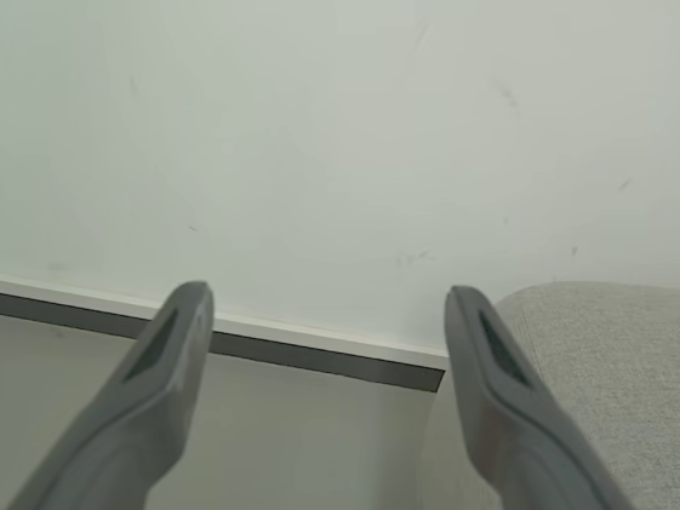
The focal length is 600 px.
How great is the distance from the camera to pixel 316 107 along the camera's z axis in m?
0.69

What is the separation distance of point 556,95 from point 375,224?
0.846 feet

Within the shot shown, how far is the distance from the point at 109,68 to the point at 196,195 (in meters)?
0.18

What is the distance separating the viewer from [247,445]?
0.73 metres

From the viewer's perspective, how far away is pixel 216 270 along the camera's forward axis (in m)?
0.81

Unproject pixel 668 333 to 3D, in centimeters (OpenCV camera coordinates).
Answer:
(22.7, 5.5, 40.7)

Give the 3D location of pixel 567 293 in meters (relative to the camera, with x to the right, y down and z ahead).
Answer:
(0.184, 0.031, 0.481)

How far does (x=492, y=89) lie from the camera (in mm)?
660

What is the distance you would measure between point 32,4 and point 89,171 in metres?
0.20

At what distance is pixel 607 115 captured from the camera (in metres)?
0.66

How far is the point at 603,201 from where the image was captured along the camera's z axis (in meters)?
0.70

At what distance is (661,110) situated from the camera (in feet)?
2.13

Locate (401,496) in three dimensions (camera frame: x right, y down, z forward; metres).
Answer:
(0.072, 0.285, 0.694)

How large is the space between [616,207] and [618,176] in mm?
40

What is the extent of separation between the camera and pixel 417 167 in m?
0.71

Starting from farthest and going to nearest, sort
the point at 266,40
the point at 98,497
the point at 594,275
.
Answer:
1. the point at 594,275
2. the point at 266,40
3. the point at 98,497

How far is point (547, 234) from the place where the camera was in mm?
731

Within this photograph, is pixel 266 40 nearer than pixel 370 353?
Yes

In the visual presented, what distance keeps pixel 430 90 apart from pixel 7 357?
66.3cm

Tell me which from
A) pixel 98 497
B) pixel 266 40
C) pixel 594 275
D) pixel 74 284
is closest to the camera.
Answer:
pixel 98 497

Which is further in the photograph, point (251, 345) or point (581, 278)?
point (251, 345)

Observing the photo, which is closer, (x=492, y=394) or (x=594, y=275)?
(x=492, y=394)

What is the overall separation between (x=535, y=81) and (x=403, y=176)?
0.18 metres
